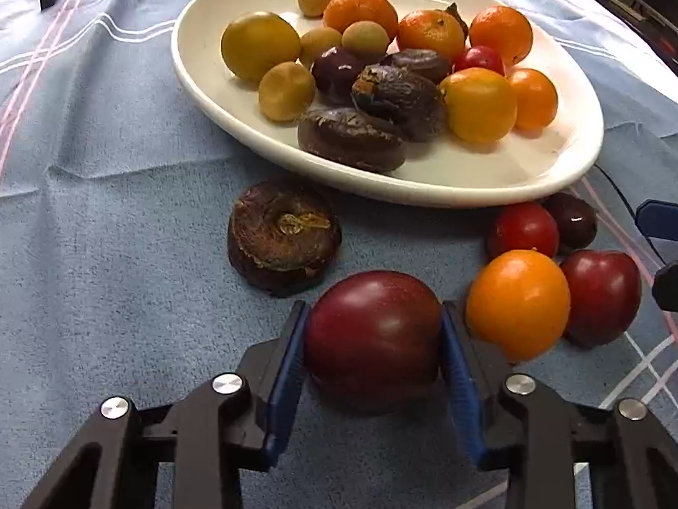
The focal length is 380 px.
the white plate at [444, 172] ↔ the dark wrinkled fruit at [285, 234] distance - 0.083 meters
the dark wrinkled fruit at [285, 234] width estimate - 0.038 meters
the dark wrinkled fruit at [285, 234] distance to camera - 0.126 meters
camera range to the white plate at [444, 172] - 0.174 meters
